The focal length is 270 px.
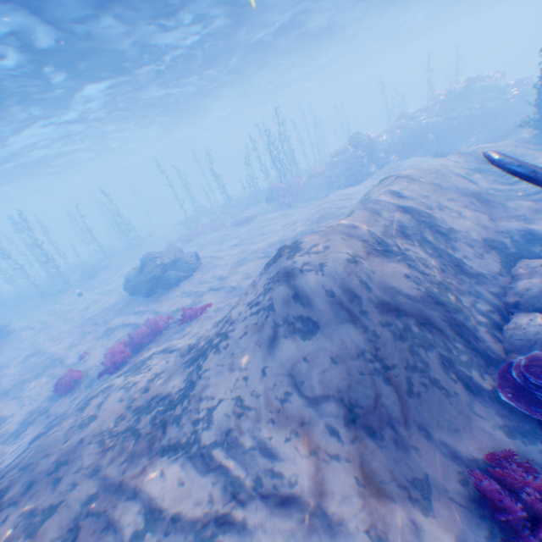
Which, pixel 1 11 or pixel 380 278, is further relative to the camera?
pixel 1 11

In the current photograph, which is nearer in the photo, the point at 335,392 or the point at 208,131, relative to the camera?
the point at 335,392

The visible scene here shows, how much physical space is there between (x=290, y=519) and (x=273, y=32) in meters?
27.6

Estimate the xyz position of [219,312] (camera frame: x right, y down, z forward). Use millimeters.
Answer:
(-1920, 1539, 10156)

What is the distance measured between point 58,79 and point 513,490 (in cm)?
2366

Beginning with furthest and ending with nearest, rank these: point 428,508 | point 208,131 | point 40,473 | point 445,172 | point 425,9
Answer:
point 208,131 → point 425,9 → point 445,172 → point 40,473 → point 428,508

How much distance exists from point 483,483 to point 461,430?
0.79 meters

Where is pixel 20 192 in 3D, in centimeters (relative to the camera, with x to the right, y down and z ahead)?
(-4179, -1308, 4525)

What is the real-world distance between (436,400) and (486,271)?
3732mm

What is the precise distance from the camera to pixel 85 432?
5.66 metres

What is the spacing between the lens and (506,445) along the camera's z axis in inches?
162

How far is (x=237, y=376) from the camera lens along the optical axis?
4832 mm

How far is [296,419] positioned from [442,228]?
5.83m

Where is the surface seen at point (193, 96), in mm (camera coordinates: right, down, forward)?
(-8364, -18875, 29250)

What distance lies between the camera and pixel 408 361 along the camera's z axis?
14.8ft

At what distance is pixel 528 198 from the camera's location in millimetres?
8328

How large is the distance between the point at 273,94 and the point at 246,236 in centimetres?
3912

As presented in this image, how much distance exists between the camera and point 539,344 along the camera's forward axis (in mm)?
4844

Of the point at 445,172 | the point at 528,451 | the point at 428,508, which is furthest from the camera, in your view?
the point at 445,172

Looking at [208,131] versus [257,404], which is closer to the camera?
[257,404]

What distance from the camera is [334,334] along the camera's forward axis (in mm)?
4758

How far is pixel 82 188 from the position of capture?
249 ft

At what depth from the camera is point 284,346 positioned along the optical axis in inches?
191
